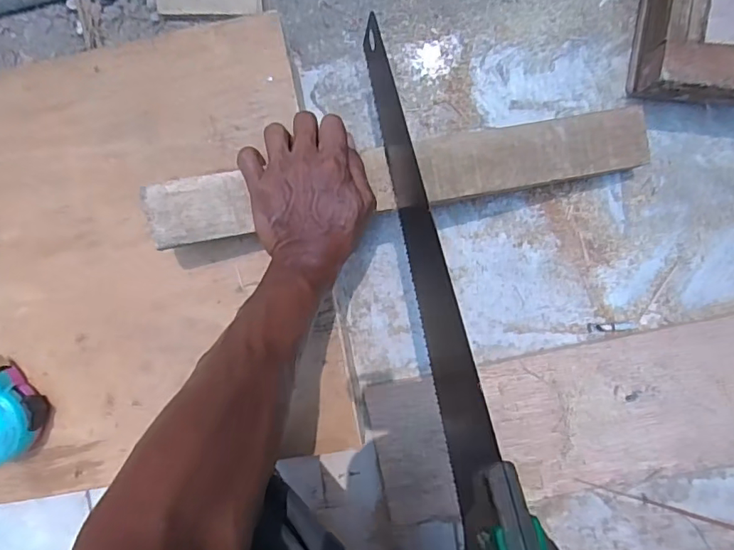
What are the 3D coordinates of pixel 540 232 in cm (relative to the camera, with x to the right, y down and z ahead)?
(17.7, -4.4, 53.0)

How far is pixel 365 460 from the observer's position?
22.16 inches

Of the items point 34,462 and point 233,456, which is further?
point 34,462

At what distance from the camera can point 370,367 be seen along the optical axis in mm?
551

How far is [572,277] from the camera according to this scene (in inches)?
20.88

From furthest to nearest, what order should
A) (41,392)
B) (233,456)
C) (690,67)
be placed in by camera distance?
(41,392)
(690,67)
(233,456)

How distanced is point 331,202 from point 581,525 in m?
0.430

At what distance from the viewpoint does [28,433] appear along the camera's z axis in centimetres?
47.8

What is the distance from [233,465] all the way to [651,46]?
0.498 meters

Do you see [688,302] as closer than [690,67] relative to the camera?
No

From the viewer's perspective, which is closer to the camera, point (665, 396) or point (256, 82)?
point (256, 82)

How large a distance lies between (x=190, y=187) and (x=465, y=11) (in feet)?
1.061

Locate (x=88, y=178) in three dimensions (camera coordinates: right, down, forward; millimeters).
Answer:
(-258, -89, 482)

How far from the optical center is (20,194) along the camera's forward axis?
1.598ft

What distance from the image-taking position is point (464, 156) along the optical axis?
0.455 meters

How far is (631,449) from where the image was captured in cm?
52.7

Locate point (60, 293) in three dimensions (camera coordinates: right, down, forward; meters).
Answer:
(-0.288, 0.017, 0.489)

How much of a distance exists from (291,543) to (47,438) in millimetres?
300

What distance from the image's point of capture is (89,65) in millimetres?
474

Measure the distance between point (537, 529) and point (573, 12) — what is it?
1.537 ft

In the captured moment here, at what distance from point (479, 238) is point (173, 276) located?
30.3 cm

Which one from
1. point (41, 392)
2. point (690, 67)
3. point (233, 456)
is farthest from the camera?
point (41, 392)

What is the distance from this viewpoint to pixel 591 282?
1.736ft
